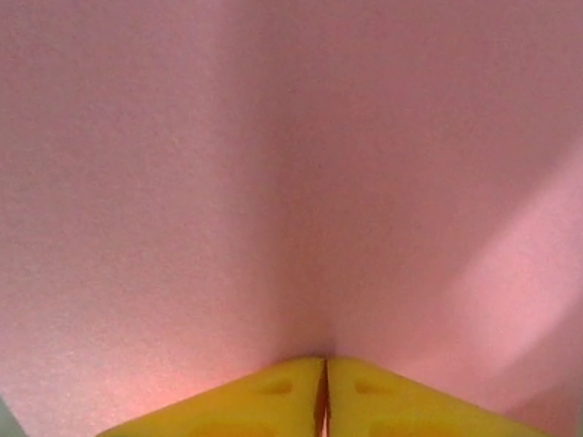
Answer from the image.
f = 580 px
Prompt: Determine how far the end effector tips are from the sheet @ 299,112.
[A] 10.1 cm [B] 21.4 cm [C] 2.3 cm [D] 4.8 cm
Response: [D] 4.8 cm

